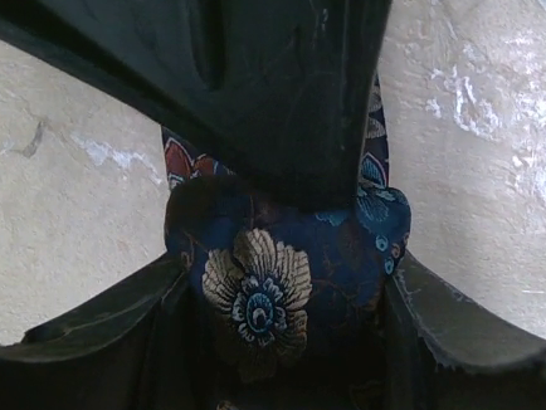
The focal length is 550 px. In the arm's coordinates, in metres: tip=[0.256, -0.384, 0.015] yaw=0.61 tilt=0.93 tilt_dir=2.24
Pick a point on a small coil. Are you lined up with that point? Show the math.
Small coil: at (282, 292)
Going straight down, the gripper lands at: (298, 226)
Gap right in the image ≈ 0.003 m
Gap up in the image ≈ -0.008 m
Image right, in the arm's axes = (cos(yaw), sin(yaw)) = (cos(0.61), sin(0.61)) = (0.820, 0.573)
Image up, in the arm's axes = (-sin(yaw), cos(yaw)) = (-0.573, 0.820)
Move = gap right × image right + gap up × image up = 0.003 × (0.820, 0.573) + (-0.008) × (-0.573, 0.820) = (0.007, -0.005) m
Target = tip + move = (0.256, -0.384) + (0.007, -0.005) = (0.263, -0.389) m
Distance to move = √(0.007² + (-0.005)²) = 0.009 m
Lined up (within 0.02 m)? 0.009 < 0.02, so yes
